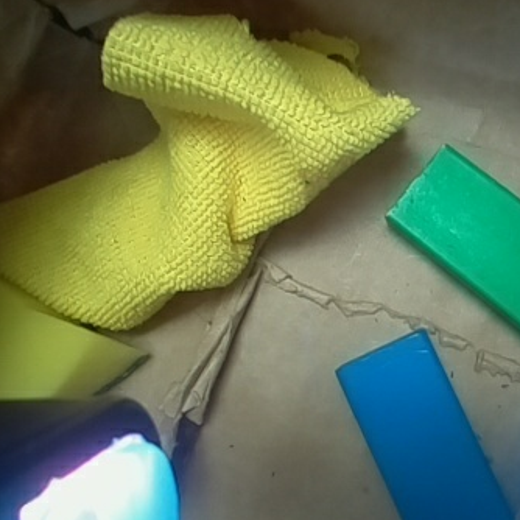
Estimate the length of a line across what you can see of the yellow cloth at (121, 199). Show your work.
Physical span ≈ 11.1 cm
Opposite edges: (24, 289), (293, 43)
Span in pixels = √((293 − 24)² + (289 − 43)²) = 365 px
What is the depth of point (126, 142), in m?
0.17
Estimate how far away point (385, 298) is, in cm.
16.5
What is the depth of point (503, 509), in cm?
14.2
